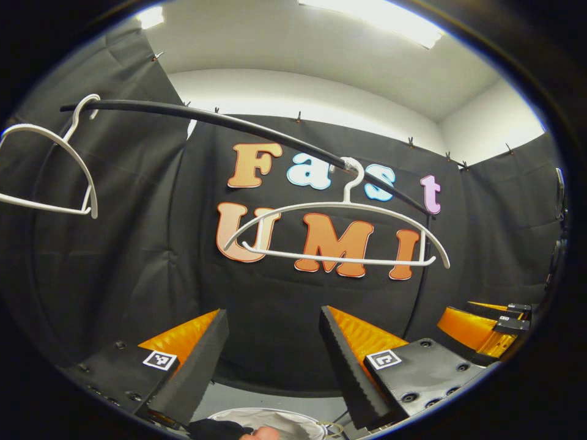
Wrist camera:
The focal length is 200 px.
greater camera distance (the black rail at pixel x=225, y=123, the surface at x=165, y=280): surface at x=165, y=280
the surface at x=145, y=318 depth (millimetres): 684
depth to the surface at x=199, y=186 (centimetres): 103.8
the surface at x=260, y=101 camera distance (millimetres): 1215
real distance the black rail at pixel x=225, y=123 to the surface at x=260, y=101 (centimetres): 133.9
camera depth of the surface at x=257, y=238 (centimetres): 90.1
